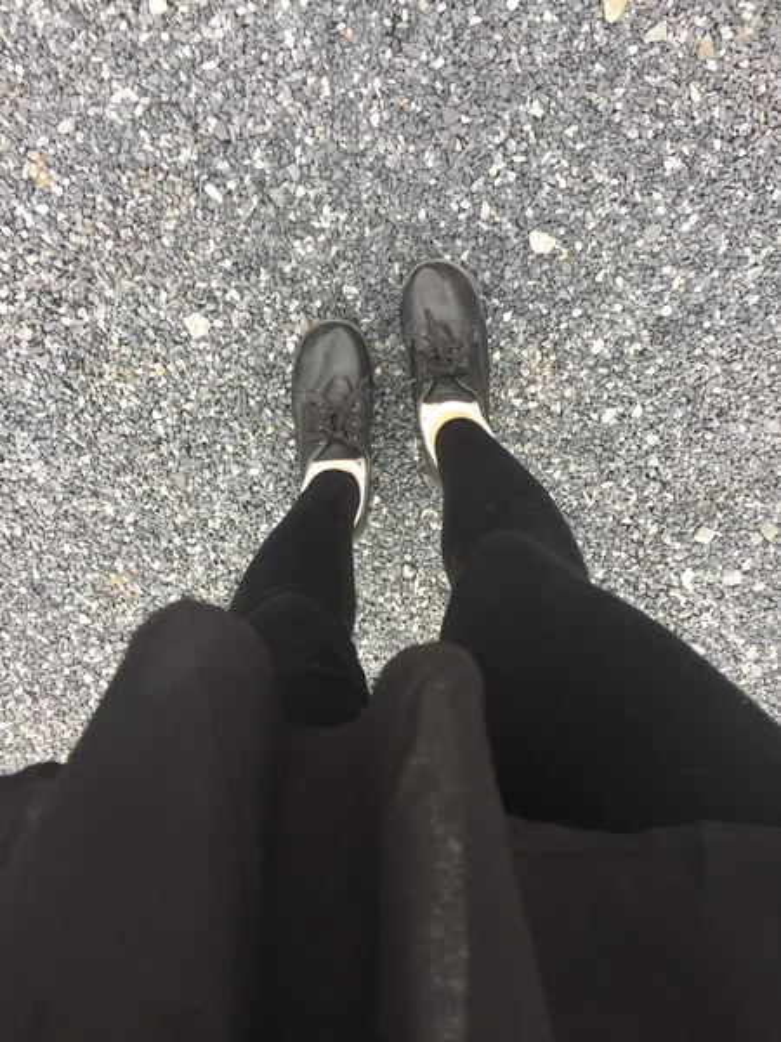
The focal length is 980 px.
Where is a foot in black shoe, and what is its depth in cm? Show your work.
Location: (445, 349)
Edges: (438, 478), (439, 261)
Span in the image = √((439 - 438)² + (478 - 261)²) = 217 px
True span ≈ 24.0 cm
Depth = focal length × true span / span in the image = 980 × 24.0 / 217 = 108.4 cm
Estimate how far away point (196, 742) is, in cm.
60.3
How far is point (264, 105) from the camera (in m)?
1.001
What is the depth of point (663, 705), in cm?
73.6
